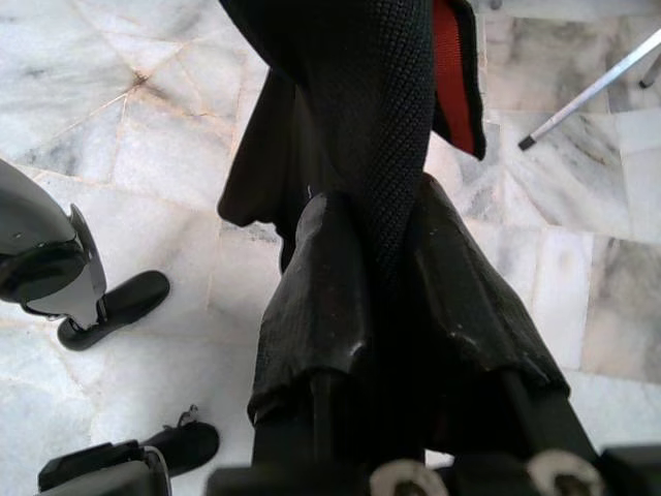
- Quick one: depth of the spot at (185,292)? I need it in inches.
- Approximately 30.1 inches
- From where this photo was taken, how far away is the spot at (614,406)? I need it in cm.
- Approximately 81.7 centimetres
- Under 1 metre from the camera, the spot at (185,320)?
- Yes
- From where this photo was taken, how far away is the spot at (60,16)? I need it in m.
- Approximately 0.931 metres
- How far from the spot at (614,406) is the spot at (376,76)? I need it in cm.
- Approximately 99.7 centimetres
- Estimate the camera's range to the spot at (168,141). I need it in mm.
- Approximately 867 millimetres
